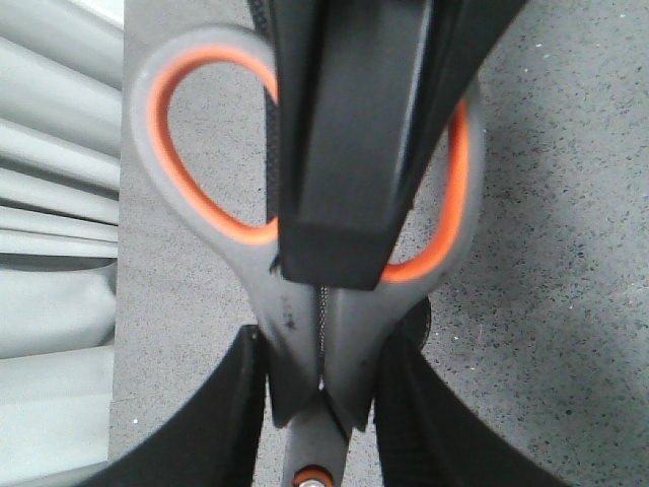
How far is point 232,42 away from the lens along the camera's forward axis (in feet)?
0.279

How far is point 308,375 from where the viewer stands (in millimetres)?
107

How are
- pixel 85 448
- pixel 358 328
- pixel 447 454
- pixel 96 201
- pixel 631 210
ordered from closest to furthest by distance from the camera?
pixel 447 454, pixel 358 328, pixel 631 210, pixel 85 448, pixel 96 201

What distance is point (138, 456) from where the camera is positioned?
66 mm

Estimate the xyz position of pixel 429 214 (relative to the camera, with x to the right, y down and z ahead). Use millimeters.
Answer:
(81, -7, 390)

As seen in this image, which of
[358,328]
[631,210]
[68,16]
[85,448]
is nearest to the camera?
[358,328]

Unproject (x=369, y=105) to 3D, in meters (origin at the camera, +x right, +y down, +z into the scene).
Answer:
(0.007, -0.018, 0.078)

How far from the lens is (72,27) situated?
0.722 metres

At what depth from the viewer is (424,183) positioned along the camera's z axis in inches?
15.66

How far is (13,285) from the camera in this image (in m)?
0.562

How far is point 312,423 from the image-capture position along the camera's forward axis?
4.54 inches

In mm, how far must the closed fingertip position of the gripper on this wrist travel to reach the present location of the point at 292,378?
11

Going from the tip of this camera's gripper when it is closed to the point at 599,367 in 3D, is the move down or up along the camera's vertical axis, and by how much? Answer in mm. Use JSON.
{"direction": "down", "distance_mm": 52}

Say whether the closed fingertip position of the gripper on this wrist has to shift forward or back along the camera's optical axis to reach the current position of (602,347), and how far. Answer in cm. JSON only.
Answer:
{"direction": "forward", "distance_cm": 18.4}

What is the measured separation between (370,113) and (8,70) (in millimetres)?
705

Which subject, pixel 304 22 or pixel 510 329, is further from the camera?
pixel 510 329

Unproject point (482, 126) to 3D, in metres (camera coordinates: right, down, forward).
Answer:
(0.029, -0.018, 0.094)

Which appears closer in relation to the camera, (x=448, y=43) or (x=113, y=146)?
(x=448, y=43)

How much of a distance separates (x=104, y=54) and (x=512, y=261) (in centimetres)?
68.3

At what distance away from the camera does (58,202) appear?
2.063 feet

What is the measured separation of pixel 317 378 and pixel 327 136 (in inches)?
2.17

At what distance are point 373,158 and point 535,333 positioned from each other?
0.286m

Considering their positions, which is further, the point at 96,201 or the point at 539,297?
the point at 96,201

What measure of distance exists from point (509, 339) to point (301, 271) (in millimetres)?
280

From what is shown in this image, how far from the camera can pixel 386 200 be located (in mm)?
85

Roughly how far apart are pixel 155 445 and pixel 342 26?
2.54 inches

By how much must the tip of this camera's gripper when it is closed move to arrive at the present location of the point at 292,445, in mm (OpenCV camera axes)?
(-7, 19, 2)
